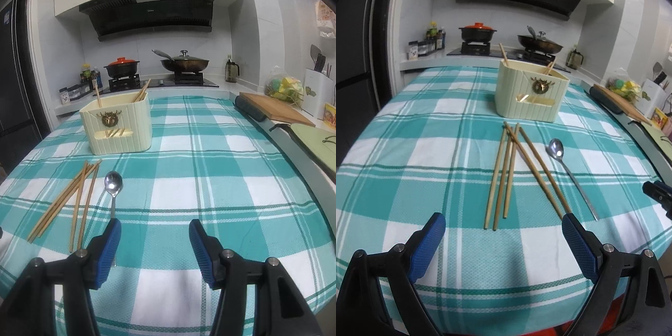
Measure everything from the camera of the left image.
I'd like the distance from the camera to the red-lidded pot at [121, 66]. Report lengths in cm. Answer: 86.0 cm
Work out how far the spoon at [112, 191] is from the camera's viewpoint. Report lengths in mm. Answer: 278 mm
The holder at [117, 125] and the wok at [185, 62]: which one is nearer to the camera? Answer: the holder
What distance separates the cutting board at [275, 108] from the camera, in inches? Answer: 17.7 in
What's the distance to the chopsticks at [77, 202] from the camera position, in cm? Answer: 25.5 cm
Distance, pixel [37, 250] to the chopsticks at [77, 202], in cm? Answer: 11.9 cm
